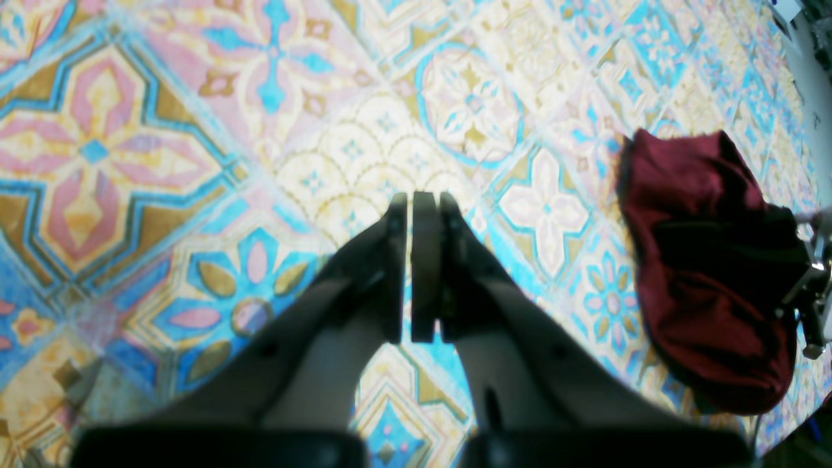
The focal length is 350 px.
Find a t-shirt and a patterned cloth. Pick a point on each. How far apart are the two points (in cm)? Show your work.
T-shirt: pixel (702, 260), depth ≈ 29.2 cm
Patterned cloth: pixel (195, 130), depth ≈ 15.6 cm
Offset in the image plane ≈ 34.0 cm
Depth offset = 29.2 - 15.6 = 13.6 cm
Straight-line distance = √(offset in the image plane² + depth offset²) = √(34.0² + 13.6²) = 36.6 cm
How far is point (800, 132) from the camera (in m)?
0.547
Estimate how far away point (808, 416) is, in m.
0.387
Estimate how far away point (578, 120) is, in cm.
28.3
